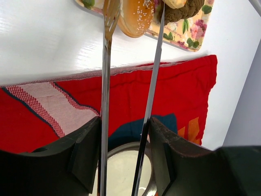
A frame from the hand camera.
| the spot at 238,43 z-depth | 48.6 centimetres. |
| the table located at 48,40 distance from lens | 19.8 centimetres. |
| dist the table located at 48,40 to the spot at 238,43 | 52.8 centimetres. |
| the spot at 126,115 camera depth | 29.7 centimetres. |
